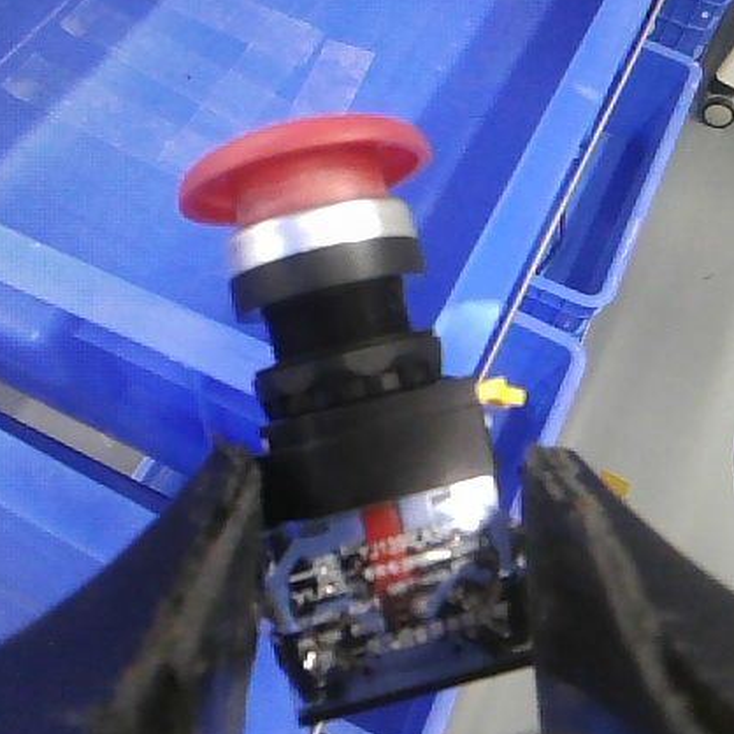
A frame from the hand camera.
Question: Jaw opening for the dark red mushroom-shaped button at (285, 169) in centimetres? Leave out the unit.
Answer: 1.2

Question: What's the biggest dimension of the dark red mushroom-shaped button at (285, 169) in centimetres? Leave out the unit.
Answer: 3.6

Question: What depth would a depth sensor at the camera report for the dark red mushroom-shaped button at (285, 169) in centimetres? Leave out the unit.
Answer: 12.0

